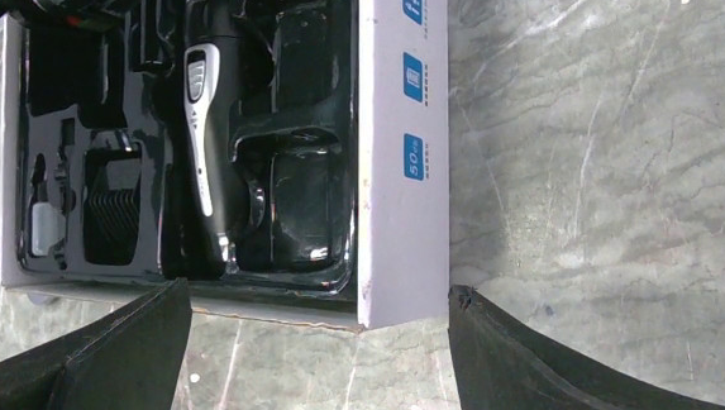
Input: Can you tell how far point (38, 191) is from the camera? Round it.
Output: About 32 cm.
Input: Can you tell how far point (625, 192) is from the camera? Round it.
Output: About 19 cm.
Input: Can you tell how far point (249, 277) is from the camera? Round it.
Output: About 23 cm.
Input: Can you tell how far point (77, 234) is from the camera? Round it.
Output: About 29 cm.
Input: Can you tell how far point (343, 32) is from the camera? Round it.
Output: About 20 cm.
Input: Can you tell how far point (280, 318) is from the camera? Round it.
Output: About 20 cm.
Input: What's the camera's distance to point (19, 186)? Round it.
Output: It's 33 cm away.
